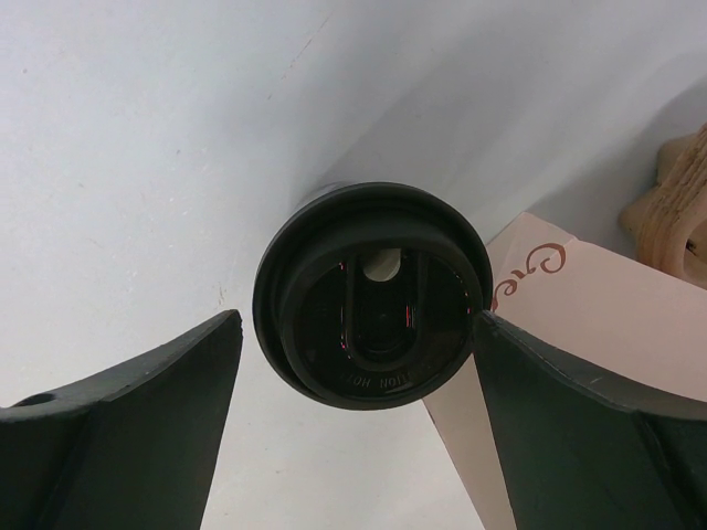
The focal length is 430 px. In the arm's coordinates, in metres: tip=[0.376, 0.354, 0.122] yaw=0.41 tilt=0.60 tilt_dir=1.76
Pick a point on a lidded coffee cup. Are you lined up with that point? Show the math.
Lidded coffee cup: at (375, 292)
Spot straight below the gripper: (355, 316)
Gap right in the picture ~ 0.006 m
Gap up in the picture ~ 0.011 m
Picture right, in the arm's axes = (cos(yaw), sin(yaw)) = (cos(0.41), sin(0.41)) = (0.917, 0.399)
Picture up, in the arm's axes = (-sin(yaw), cos(yaw)) = (-0.399, 0.917)
Move = gap right * picture right + gap up * picture up = 0.006 * (0.917, 0.399) + 0.011 * (-0.399, 0.917) = (0.001, 0.012) m
New position = tip + move = (0.376, 0.354) + (0.001, 0.012) = (0.377, 0.366) m
Length of the move = sqrt(0.001**2 + 0.012**2) = 0.012 m
Lined up (within 0.02 m)? 0.012 < 0.02, so yes
